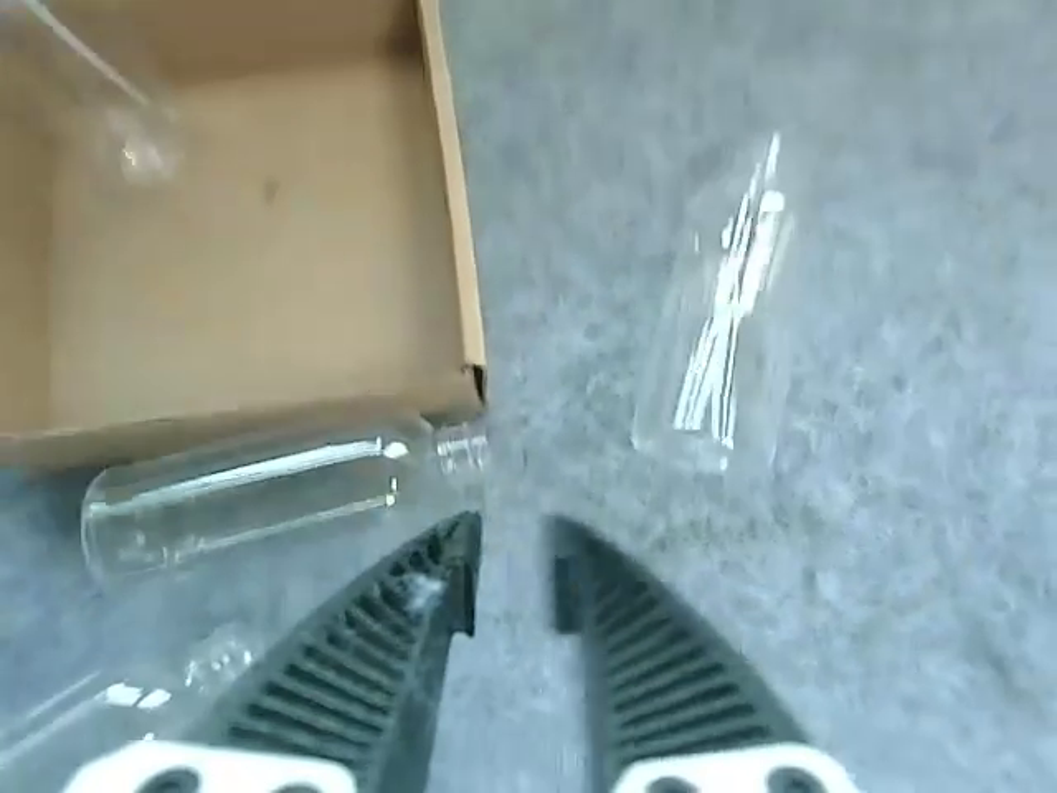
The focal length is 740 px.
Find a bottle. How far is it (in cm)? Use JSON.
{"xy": [159, 512], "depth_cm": 20.5}
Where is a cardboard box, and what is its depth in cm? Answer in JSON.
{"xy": [291, 281], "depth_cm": 25.4}
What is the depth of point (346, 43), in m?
0.277
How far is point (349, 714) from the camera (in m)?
0.083
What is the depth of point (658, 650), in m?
0.093
